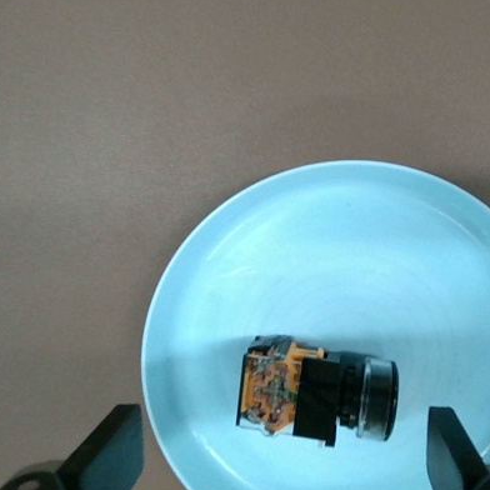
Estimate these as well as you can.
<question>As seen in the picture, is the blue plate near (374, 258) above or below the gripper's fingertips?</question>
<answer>Above.</answer>
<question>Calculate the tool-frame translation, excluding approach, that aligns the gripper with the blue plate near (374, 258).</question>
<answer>Right by 3.7 centimeters, then up by 5.4 centimeters.</answer>
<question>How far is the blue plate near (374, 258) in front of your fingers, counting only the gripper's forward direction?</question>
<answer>6.2 centimeters.</answer>
